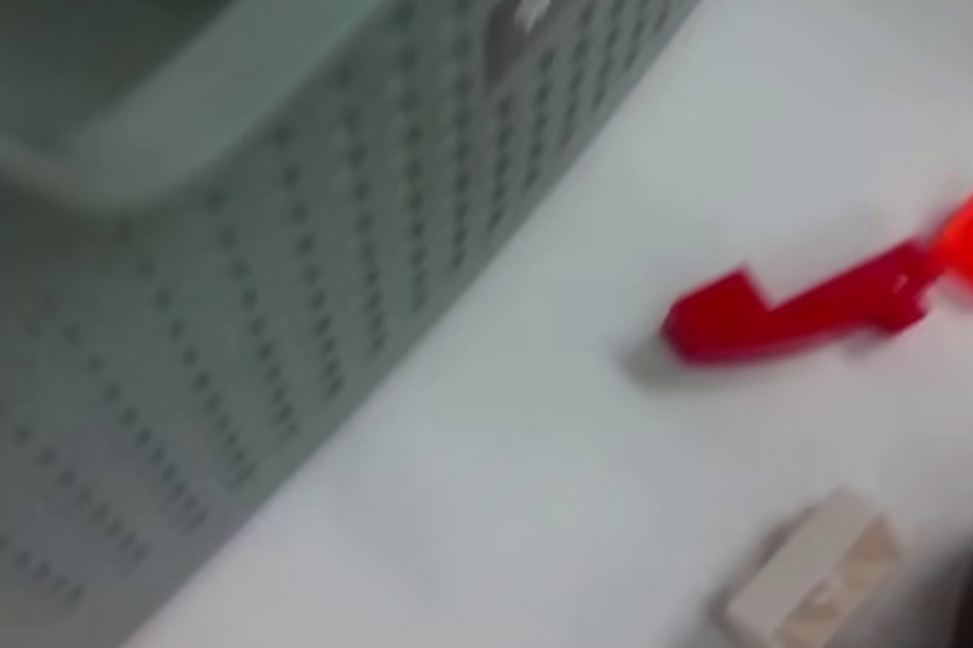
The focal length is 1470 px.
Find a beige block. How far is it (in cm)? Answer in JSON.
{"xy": [811, 581], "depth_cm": 25.5}
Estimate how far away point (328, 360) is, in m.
0.228
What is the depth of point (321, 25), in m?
0.134
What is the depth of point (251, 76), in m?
0.132
